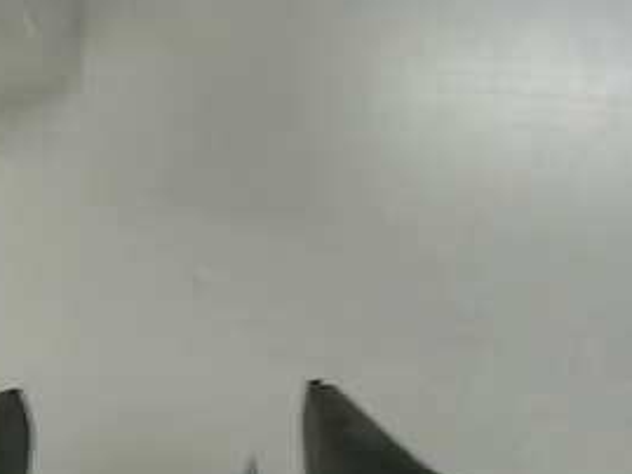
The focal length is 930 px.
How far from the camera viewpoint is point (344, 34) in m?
0.284

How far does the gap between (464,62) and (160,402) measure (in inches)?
5.40

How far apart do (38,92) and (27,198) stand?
34 millimetres

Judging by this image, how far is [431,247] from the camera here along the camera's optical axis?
28.0 cm

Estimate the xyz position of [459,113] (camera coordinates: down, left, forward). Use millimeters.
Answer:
(-36, -41, 280)

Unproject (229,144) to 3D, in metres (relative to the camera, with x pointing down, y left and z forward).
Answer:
(-0.028, 0.027, 0.286)

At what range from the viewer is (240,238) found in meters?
0.285

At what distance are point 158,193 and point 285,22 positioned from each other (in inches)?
2.55

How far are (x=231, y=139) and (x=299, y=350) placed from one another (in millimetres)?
68

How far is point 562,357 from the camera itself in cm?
27.6

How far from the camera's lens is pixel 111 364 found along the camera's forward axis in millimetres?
288

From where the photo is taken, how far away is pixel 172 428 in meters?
0.286

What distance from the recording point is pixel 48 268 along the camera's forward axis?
0.291 metres

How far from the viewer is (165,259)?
0.943ft

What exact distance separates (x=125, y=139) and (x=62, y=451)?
102 mm

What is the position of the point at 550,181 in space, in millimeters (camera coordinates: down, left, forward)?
(-15, -66, 277)

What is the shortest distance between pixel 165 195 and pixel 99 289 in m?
0.037

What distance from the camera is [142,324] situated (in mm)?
288
